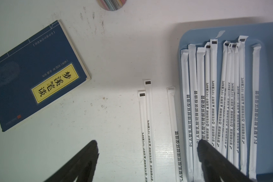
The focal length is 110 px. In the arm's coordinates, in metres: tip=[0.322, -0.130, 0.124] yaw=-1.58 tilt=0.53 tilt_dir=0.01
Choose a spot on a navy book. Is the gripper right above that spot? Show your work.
Navy book: at (36, 76)
Going straight down, the gripper lands at: (151, 116)
Gap right in the image ≈ -0.221 m
Gap up in the image ≈ 0.073 m
Image right, in the arm's axes = (cos(yaw), sin(yaw)) = (cos(-1.58), sin(-1.58)) = (-0.009, -1.000)
Image up, in the arm's axes = (-sin(yaw), cos(yaw)) = (1.000, -0.009)
Move = gap right × image right + gap up × image up = -0.221 × (-0.009, -1.000) + 0.073 × (1.000, -0.009) = (0.075, 0.220) m
New position = tip + move = (0.322, -0.130) + (0.075, 0.220) = (0.397, 0.090) m
Length of the move = √(0.075² + 0.220²) = 0.232 m
Lined up (within 0.02 m)? 0.232 ≥ 0.02, so no
